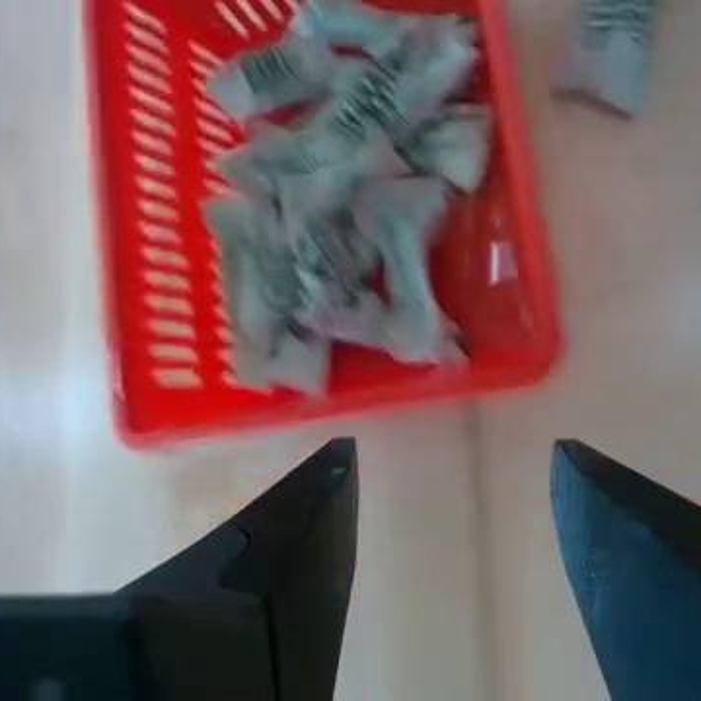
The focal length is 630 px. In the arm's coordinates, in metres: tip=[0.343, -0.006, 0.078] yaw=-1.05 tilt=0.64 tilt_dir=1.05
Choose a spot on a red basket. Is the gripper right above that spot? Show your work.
Red basket: pixel (162, 39)
Going straight down, the gripper lands at: (528, 472)
Error right in the image ≈ -0.100 m
Error up in the image ≈ 0.133 m
Image right, in the arm's axes = (cos(yaw), sin(yaw)) = (cos(-1.05), sin(-1.05)) = (0.498, -0.867)
Image up, in the arm's axes = (-sin(yaw), cos(yaw)) = (0.867, 0.498)
Move = error right × image right + error up × image up = -0.100 × (0.498, -0.867) + 0.133 × (0.867, 0.498) = (0.066, 0.153) m
Goal = tip + move = (0.343, -0.006) + (0.066, 0.153) = (0.409, 0.147) m
Length of the move = √(0.066² + 0.153²) = 0.167 m
Lined up (within 0.02 m)? 0.167 ≥ 0.02, so no
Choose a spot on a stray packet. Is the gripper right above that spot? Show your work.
Stray packet: pixel (608, 65)
Going straight down, the gripper lands at: (528, 472)
Error right in the image ≈ 0.029 m
Error up in the image ≈ 0.108 m
Image right, in the arm's axes = (cos(yaw), sin(yaw)) = (cos(-1.05), sin(-1.05)) = (0.498, -0.867)
Image up, in the arm's axes = (-sin(yaw), cos(yaw)) = (0.867, 0.498)
Move = error right × image right + error up × image up = 0.029 × (0.498, -0.867) + 0.108 × (0.867, 0.498) = (0.108, 0.029) m
Goal = tip + move = (0.343, -0.006) + (0.108, 0.029) = (0.451, 0.023) m
Length of the move = √(0.108² + 0.029²) = 0.112 m
Lined up (within 0.02 m)? 0.112 ≥ 0.02, so no
